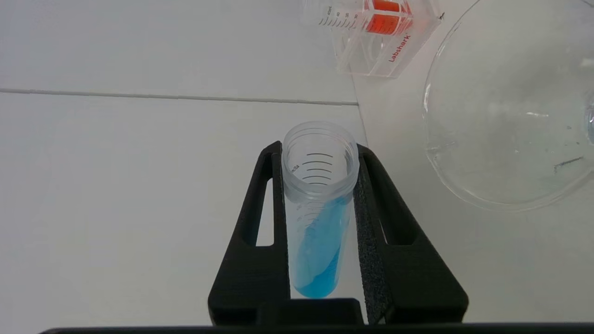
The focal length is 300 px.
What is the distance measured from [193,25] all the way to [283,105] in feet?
0.58

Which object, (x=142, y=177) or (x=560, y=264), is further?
(x=142, y=177)

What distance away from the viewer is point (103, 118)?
345 millimetres

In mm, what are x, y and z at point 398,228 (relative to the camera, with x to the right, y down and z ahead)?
(31, 19, 89)

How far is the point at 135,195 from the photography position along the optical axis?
320 mm

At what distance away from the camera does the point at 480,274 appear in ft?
0.84

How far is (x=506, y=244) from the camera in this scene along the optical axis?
0.23 metres

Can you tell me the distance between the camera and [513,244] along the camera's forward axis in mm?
226

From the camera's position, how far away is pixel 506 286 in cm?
23.2

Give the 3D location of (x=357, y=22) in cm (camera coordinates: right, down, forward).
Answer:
(5.8, -13.0, 27.3)

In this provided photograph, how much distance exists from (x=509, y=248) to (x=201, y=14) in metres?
0.46

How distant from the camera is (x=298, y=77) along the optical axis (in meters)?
0.43

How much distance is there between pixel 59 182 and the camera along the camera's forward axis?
0.31 m

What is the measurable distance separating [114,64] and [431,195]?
41.0 cm

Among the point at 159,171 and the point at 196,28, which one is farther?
the point at 196,28

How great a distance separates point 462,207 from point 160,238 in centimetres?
29.9
